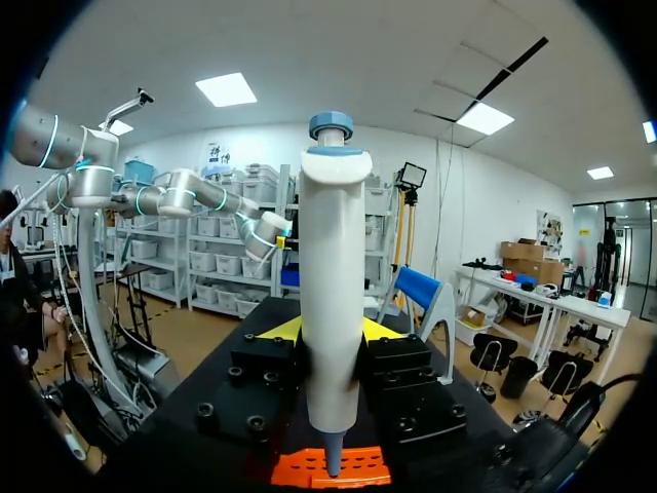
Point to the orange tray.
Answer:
[360, 470]

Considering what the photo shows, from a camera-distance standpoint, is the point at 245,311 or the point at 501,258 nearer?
the point at 245,311

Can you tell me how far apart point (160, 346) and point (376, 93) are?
3299mm

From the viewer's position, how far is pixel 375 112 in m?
2.311

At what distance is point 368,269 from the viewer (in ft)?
8.902

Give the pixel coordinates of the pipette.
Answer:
[333, 308]

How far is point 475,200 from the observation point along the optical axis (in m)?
2.750

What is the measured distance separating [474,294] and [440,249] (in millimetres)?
970

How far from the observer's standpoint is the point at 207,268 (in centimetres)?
221.9

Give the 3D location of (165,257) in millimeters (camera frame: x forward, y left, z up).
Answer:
(2660, 2635, -269)

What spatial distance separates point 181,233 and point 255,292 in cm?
127.8

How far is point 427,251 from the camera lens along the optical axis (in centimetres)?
274.7

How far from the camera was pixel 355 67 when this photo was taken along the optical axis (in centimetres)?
151.0

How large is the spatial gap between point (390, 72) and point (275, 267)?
2.281 m

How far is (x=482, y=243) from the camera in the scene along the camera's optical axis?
276.7 centimetres

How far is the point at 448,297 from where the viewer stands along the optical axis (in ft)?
1.293

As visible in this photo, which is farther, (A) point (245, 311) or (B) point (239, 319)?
(B) point (239, 319)

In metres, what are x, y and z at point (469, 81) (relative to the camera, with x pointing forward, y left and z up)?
(1.317, -1.291, 1.497)

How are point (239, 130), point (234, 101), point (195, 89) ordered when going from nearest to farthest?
point (195, 89) < point (234, 101) < point (239, 130)
